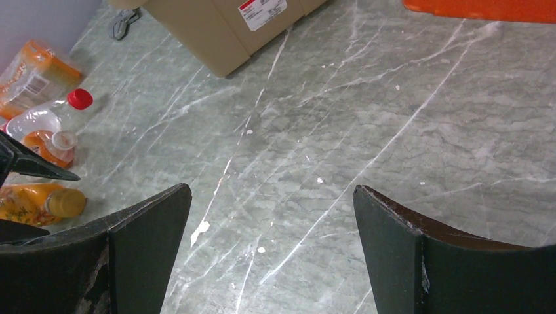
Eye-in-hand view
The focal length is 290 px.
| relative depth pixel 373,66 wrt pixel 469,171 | 7 cm. |
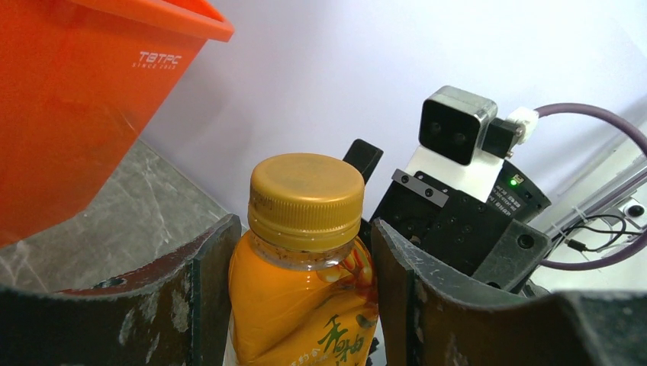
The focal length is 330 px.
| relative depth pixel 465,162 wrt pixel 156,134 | -60 cm. |
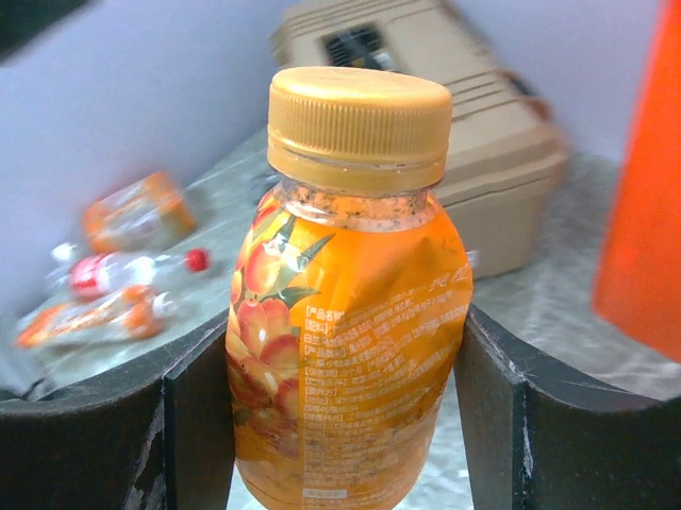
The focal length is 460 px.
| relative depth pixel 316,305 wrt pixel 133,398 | 2 cm. |
